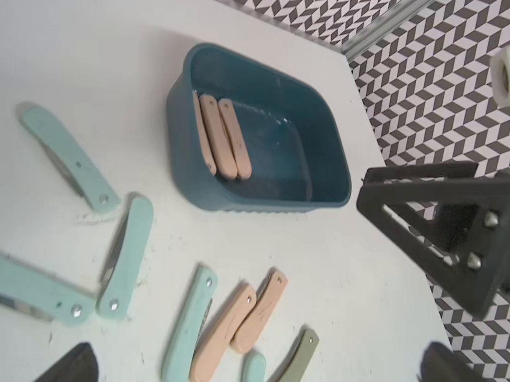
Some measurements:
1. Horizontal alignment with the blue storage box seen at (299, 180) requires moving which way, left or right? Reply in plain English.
Right!
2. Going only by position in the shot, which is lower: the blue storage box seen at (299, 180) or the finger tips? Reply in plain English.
In the shot, the finger tips appear lower than the blue storage box seen at (299, 180).
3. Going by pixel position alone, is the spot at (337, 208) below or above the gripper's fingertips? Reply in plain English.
In the picture, the spot at (337, 208) is above the gripper's fingertips.
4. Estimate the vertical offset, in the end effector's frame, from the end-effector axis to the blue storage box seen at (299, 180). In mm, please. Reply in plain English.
It's 149 mm down in the gripper's frame.
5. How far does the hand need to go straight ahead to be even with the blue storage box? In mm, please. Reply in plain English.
About 359 mm, forward only.
